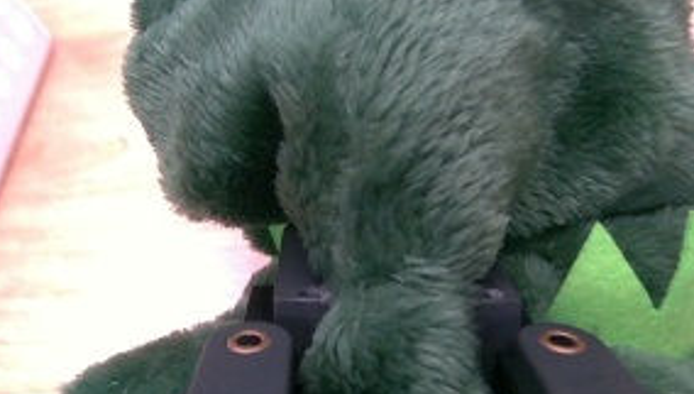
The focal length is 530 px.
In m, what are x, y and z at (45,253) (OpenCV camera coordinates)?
(-0.116, 0.022, 0.198)

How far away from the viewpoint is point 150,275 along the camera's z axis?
184mm

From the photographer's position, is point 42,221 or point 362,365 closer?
point 362,365

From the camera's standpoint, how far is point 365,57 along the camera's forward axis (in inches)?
2.83

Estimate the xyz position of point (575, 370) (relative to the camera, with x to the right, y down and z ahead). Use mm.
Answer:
(28, 22, 65)

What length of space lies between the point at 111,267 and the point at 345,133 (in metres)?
0.148

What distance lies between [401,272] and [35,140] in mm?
213

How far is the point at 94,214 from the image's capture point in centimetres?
20.2

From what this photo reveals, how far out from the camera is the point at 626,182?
0.085 metres

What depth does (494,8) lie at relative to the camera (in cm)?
7.3

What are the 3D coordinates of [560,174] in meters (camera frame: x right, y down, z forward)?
(0.034, -0.003, 0.086)

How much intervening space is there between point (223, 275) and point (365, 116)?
122 millimetres

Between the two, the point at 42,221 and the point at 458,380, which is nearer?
the point at 458,380

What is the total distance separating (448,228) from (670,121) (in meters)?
0.041

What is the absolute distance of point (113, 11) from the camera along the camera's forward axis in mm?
258

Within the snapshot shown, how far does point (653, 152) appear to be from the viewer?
3.31 inches

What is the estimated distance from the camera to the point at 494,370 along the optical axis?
76mm

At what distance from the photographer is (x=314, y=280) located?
0.084m

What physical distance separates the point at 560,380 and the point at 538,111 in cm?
3.8

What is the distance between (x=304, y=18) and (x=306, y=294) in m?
0.040
